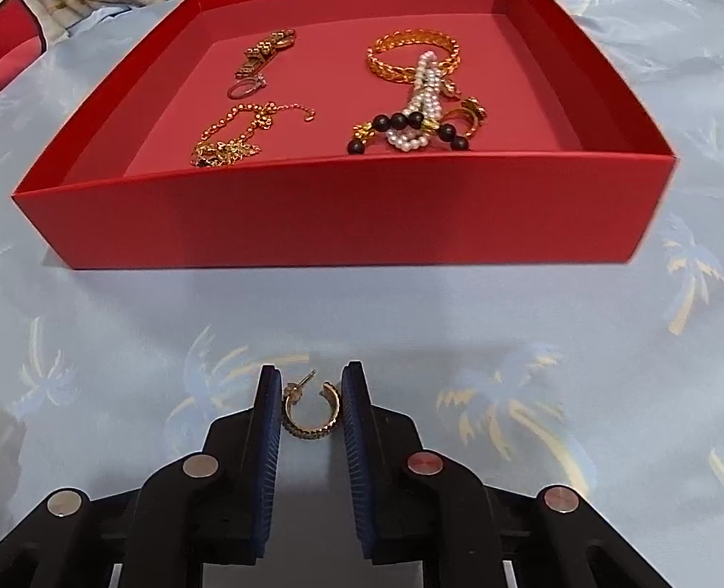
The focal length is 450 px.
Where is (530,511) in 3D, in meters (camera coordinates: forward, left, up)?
(0.073, -0.033, -0.041)

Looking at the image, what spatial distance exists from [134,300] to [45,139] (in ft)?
0.707

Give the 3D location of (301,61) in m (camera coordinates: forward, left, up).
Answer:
(0.258, 0.036, 0.149)

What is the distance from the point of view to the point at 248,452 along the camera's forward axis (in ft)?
0.279

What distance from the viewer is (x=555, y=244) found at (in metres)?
0.141

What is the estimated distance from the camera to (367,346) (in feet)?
0.460

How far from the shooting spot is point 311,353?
141 mm

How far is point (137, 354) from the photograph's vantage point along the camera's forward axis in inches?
5.74

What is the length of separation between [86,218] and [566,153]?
164 mm

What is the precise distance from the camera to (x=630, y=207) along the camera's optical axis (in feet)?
0.403

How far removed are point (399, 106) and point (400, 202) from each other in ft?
0.361

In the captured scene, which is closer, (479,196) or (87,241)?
(479,196)

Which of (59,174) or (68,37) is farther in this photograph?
(68,37)

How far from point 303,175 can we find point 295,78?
157mm

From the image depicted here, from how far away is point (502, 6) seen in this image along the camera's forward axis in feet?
0.871

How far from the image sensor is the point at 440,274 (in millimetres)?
153

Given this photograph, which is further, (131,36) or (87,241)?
(131,36)

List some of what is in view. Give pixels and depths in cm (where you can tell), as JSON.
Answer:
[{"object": "gold bangle", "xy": [412, 52]}, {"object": "gold chain", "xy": [237, 137]}, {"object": "red tray", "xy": [346, 225], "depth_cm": 14.1}]
